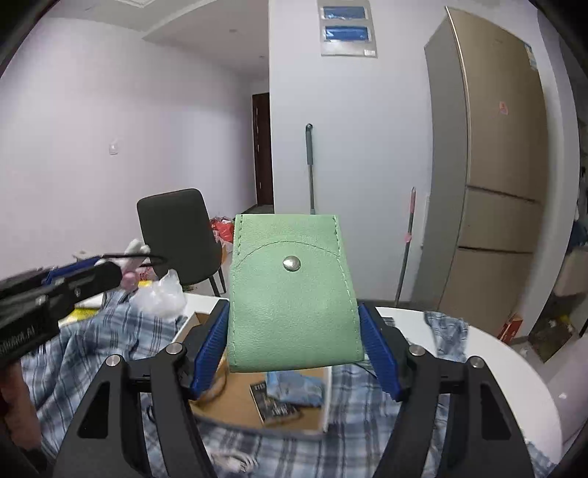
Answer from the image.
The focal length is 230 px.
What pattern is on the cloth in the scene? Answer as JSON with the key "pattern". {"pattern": "plaid"}
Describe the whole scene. A black gripper holds a green pouch with a metal snap up in front of the camera, in a room with white walls. Behind it is an open box with a few items inside, resting on checked fabric. Further back are a dark chair and a tall refrigerator-like appliance.
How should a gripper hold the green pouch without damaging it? Grip it gently by its sides, using only enough force to keep it from slipping, so the soft material isn't crushed.
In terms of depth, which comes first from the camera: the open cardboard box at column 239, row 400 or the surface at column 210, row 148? the open cardboard box at column 239, row 400
